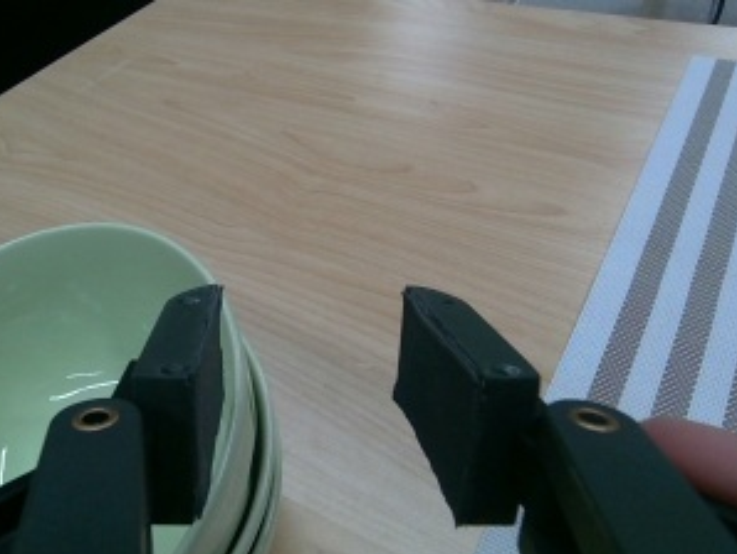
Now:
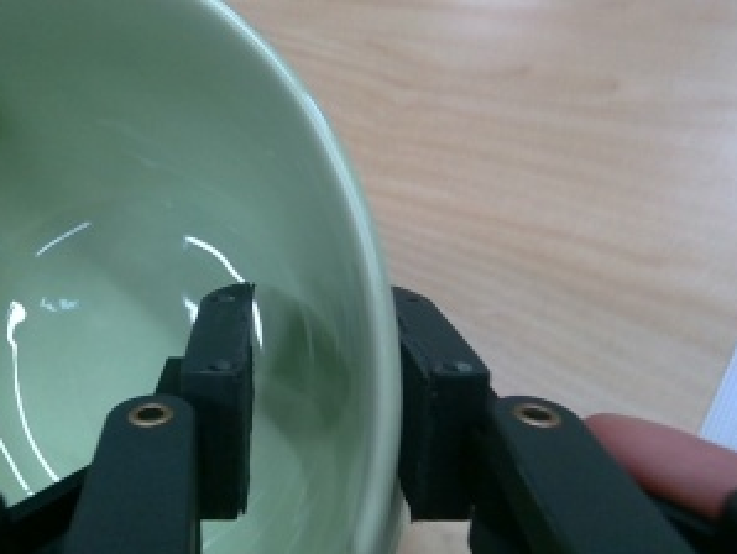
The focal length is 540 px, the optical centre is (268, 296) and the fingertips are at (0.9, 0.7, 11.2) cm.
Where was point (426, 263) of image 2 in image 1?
[320, 324]
